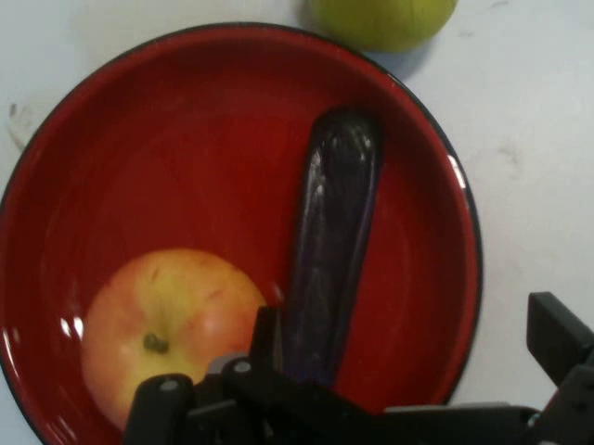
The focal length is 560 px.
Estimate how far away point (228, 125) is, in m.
0.315
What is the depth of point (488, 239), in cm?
29.0
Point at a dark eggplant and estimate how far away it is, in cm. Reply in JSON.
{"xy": [345, 158], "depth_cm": 27.3}
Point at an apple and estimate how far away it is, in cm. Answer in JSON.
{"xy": [178, 310], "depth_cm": 22.7}
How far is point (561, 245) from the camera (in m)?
0.285
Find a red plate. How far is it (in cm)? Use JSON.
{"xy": [176, 147], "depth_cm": 31.6}
